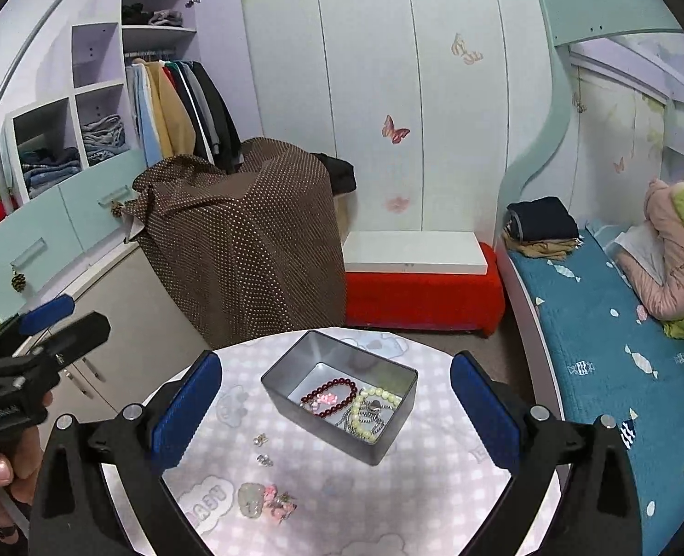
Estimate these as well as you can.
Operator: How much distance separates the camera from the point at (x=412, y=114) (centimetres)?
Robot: Depth: 105.6 centimetres.
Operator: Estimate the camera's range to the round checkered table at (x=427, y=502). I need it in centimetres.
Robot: Depth: 20.7 centimetres.
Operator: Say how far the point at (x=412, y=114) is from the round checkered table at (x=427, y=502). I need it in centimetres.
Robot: Just about 127.5 centimetres.
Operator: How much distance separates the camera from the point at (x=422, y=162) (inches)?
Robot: Its depth is about 46.2 inches.
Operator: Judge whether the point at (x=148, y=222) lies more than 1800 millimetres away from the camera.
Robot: no
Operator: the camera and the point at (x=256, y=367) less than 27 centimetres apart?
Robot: no
